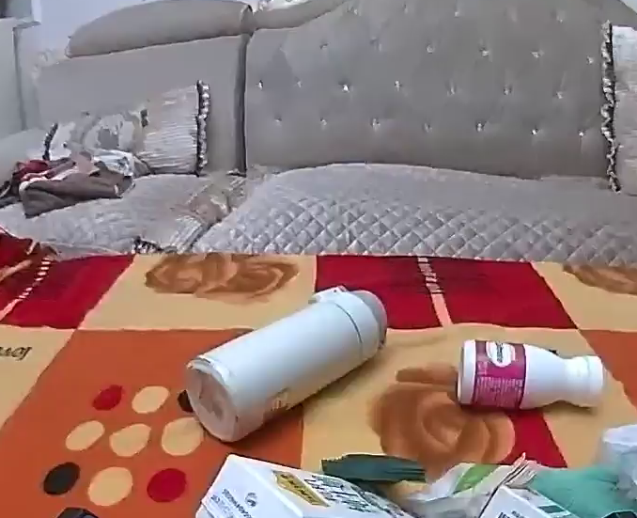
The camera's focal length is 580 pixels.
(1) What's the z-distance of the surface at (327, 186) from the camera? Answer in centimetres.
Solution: 145.7 cm.
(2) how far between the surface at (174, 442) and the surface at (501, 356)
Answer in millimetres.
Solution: 247 mm.
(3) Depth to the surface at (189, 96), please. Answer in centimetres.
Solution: 184.9 cm.
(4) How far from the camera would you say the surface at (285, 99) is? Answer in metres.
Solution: 1.808 m.
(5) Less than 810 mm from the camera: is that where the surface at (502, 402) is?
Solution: Yes.
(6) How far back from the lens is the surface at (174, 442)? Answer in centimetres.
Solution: 39.7 cm.
